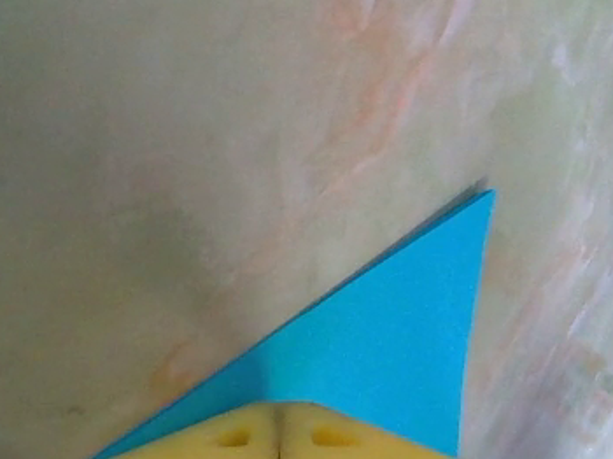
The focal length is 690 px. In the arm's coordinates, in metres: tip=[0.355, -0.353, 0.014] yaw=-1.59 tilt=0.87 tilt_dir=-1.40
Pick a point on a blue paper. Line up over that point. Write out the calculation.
Blue paper: pixel (379, 353)
Where the gripper would land: (278, 392)
Offset right in the image: about 0.025 m
Offset up in the image: about -0.008 m (as if seen from straight overhead; perspective puts the point's pixel above the landing spot)
Image right, in the arm's axes = (cos(yaw), sin(yaw)) = (cos(-1.59), sin(-1.59)) = (-0.019, -1.000)
Image up, in the arm's axes = (-sin(yaw), cos(yaw)) = (1.000, -0.019)
Move = offset right * image right + offset up * image up = 0.025 * (-0.019, -1.000) + (-0.008) * (1.000, -0.019) = (-0.008, -0.025) m
New position = tip + move = (0.355, -0.353) + (-0.008, -0.025) = (0.347, -0.378) m
Length of the move = sqrt((-0.008)^2 + (-0.025)^2) = 0.026 m
Lined up to begin with (within 0.02 m)? 0.026 >= 0.02, so no
